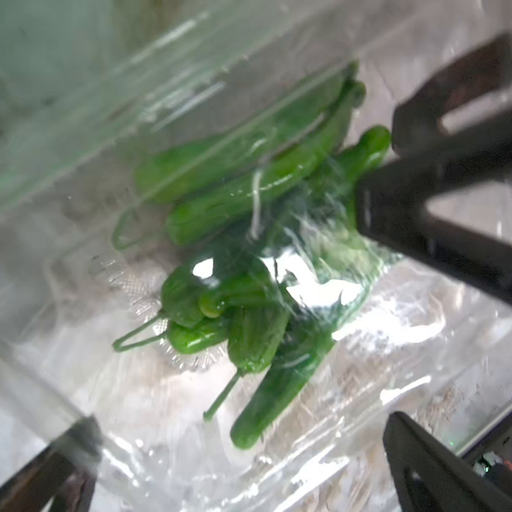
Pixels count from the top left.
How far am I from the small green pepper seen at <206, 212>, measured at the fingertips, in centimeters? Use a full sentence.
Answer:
Measured from the fingertips, the small green pepper seen at <206, 212> is 7.1 cm away.
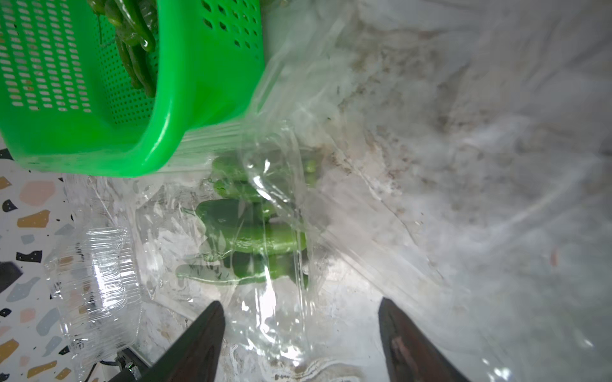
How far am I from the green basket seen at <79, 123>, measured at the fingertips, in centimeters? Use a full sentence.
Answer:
Measured from the fingertips, the green basket seen at <79, 123> is 39.2 cm away.
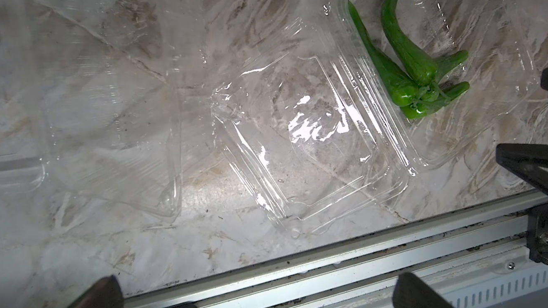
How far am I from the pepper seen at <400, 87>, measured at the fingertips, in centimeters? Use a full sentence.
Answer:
Measured from the fingertips, the pepper seen at <400, 87> is 22.1 cm away.
